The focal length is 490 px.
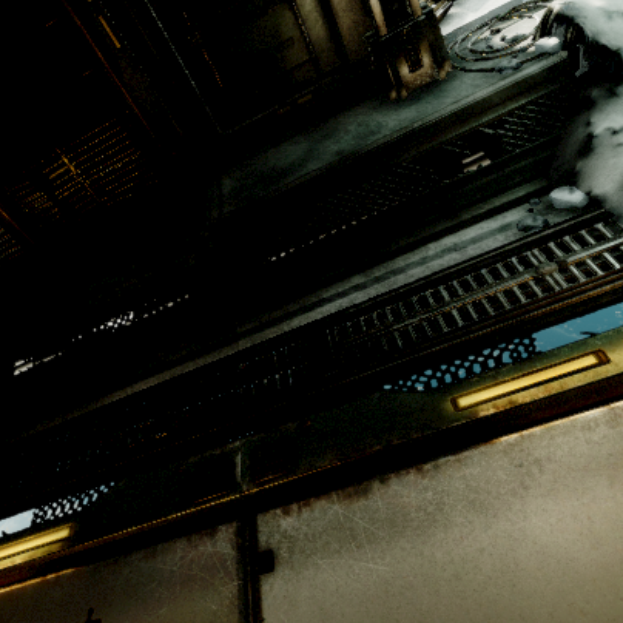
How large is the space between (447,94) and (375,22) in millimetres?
740

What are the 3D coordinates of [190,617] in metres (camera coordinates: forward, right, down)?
(2.16, -0.56, 1.37)

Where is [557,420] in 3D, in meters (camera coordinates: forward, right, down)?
(2.19, 1.00, 0.45)

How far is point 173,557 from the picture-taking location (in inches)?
93.9

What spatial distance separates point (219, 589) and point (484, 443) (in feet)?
4.43

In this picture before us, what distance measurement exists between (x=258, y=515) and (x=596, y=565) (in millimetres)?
1360

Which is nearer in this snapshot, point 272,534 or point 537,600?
point 537,600

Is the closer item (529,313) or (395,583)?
(395,583)

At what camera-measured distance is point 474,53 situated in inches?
144

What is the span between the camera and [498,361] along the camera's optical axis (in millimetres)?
2550

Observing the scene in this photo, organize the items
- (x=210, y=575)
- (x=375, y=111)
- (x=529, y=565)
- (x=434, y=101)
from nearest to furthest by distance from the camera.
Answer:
1. (x=529, y=565)
2. (x=210, y=575)
3. (x=434, y=101)
4. (x=375, y=111)

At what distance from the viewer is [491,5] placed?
13.7ft

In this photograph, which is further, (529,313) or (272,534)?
(529,313)

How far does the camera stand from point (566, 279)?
266 centimetres

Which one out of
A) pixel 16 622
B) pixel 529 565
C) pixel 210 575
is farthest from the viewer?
pixel 16 622

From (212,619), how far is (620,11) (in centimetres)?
393

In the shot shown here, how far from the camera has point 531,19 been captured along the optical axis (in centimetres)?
372

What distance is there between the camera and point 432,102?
349 cm

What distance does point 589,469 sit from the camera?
2.01 meters

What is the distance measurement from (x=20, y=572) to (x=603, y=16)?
15.4 ft

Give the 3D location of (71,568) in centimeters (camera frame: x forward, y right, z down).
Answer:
(256, -133, 141)

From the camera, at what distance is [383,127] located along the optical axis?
354 cm

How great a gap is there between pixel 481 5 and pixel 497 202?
6.89 feet
